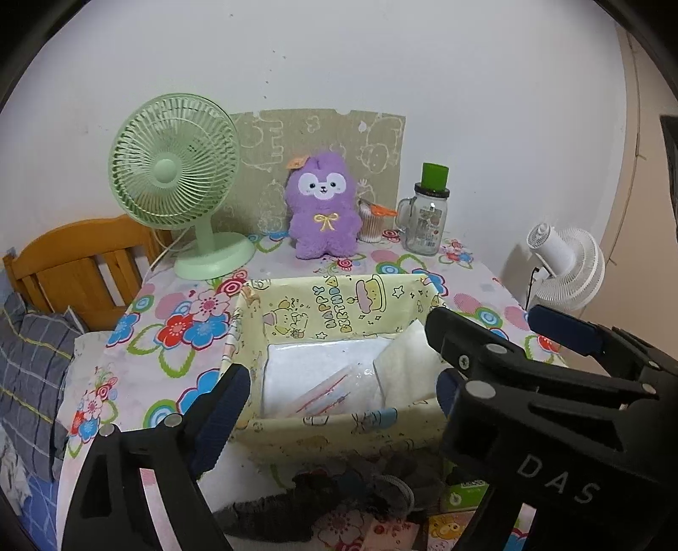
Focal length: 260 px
The breadth of the purple plush toy at (323,207) is about 5.1 inches.
Between the green desk fan at (174,170) and the purple plush toy at (323,207), the one that lies farther from the camera is the purple plush toy.
The real-world distance between the purple plush toy at (323,207) and the yellow fabric basket at (339,304) is approximately 9.8 inches.
